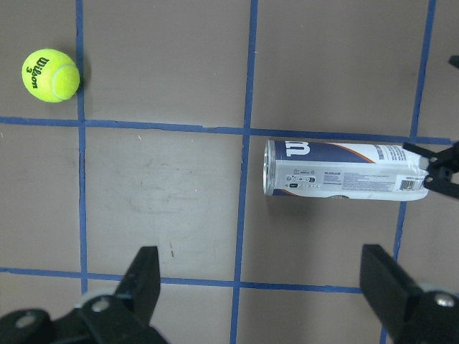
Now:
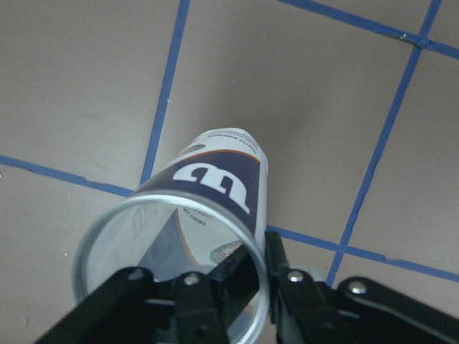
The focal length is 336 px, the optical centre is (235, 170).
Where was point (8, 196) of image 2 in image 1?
[147, 152]
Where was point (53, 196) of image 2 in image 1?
[180, 146]
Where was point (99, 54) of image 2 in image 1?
[199, 28]
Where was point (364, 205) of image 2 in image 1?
[423, 101]
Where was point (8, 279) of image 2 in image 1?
[155, 220]
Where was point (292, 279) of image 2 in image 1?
on the gripper
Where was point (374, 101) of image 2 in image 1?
[413, 15]
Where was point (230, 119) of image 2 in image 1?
[304, 55]
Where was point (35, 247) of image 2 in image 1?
[172, 190]
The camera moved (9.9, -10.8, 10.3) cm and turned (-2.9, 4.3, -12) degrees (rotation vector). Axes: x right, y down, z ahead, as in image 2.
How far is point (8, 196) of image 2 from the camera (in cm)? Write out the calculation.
Match in image 1: (147, 152)
Lens distortion: small
With the camera's turn undone = (147, 152) rotated by (2.9, -4.3, 12) degrees = (127, 113)
Parallax in x = 127 − 8 = 119 px
Pixels from centre = 127 − 235 = -108 px
Depth = (focal length × move right − pixels from centre × move ahead) / parallax = (336 × 9.9 − (-108) × 10.3) / 119 = (3326.4 − (-1112.4)) / 119 = 4438.8 / 119 = 37.3 cm
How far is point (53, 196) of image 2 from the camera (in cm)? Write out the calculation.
Match in image 1: (180, 146)
Lens distortion: small
With the camera's turn undone = (180, 146) rotated by (2.9, -4.3, 12) degrees = (162, 115)
Parallax in x = 162 − 53 = 109 px
Pixels from centre = 162 − 235 = -73 px
Depth = (focal length × move right − pixels from centre × move ahead) / parallax = (336 × 9.9 − (-73) × 10.3) / 109 = (3326.4 − (-751.9)) / 109 = 4078.3 / 109 = 37.4 cm
